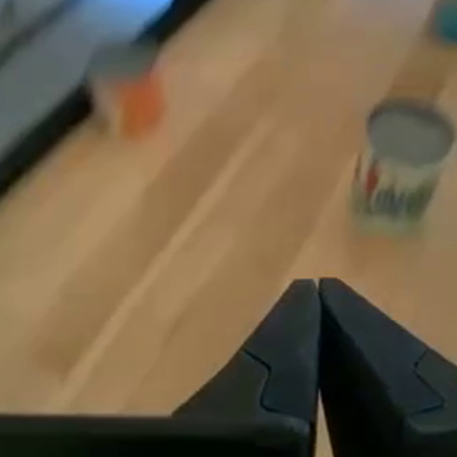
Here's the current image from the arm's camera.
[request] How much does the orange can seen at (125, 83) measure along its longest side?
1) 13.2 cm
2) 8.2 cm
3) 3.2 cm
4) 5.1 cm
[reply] 2) 8.2 cm
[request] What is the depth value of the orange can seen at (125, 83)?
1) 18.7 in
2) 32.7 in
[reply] 1) 18.7 in
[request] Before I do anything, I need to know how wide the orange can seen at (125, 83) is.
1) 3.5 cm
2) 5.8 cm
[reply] 2) 5.8 cm
